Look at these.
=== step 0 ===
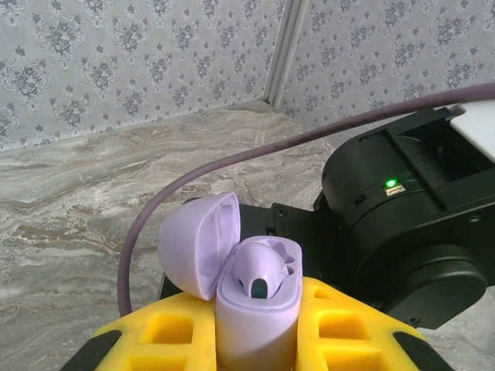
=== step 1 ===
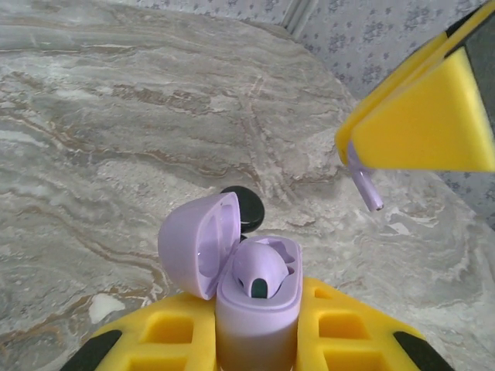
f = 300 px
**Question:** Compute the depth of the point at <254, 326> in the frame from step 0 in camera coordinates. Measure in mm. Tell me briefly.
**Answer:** It's roughly 64 mm from the lens.

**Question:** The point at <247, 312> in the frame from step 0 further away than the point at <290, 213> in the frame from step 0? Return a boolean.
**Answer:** False

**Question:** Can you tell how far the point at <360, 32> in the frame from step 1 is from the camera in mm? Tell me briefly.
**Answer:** Looks like 672 mm.

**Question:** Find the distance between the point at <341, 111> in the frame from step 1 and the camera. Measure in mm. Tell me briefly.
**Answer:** 559 mm from the camera.

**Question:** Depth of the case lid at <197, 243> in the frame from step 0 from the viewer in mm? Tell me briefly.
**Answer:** Depth: 66 mm.

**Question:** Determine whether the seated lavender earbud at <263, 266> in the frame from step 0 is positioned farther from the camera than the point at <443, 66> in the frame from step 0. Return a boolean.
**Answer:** False

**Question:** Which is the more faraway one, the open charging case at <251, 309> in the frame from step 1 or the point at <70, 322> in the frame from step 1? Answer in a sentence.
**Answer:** The farther one is the point at <70, 322> in the frame from step 1.

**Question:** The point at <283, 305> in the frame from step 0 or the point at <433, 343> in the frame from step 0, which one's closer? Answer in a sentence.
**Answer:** The closer one is the point at <283, 305> in the frame from step 0.

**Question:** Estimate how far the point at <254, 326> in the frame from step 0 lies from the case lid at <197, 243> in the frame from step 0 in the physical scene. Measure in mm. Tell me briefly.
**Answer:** That's roughly 21 mm.

